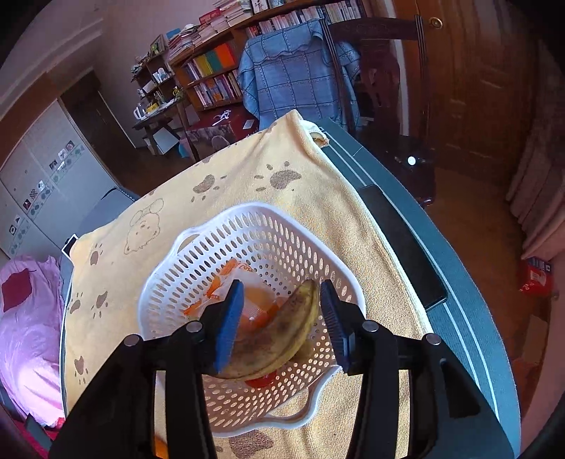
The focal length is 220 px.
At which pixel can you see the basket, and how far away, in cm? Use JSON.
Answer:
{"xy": [198, 282], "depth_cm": 21.5}

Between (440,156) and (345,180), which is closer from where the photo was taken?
(345,180)

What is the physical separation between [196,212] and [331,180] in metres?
0.208

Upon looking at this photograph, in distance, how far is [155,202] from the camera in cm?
37.8

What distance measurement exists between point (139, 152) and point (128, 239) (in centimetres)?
464.9

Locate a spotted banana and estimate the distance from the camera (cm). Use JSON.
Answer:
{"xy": [278, 335], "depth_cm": 13.8}

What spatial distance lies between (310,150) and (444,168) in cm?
129.3

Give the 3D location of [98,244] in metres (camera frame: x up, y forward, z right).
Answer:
(-0.032, 0.383, -0.432)

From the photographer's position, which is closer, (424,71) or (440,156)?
(424,71)

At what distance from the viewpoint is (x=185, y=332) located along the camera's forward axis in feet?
0.238

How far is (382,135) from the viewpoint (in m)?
0.801

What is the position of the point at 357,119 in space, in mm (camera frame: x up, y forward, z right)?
(524, 877, 361)

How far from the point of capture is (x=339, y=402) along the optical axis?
0.137 metres

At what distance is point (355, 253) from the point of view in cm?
20.6

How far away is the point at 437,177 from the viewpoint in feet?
3.487

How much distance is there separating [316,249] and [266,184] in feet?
0.576

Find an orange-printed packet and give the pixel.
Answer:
[226, 282]

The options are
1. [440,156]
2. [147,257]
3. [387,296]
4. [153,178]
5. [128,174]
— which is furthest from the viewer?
[128,174]

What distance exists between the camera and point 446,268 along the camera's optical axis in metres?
0.175

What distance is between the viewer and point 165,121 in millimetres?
2412
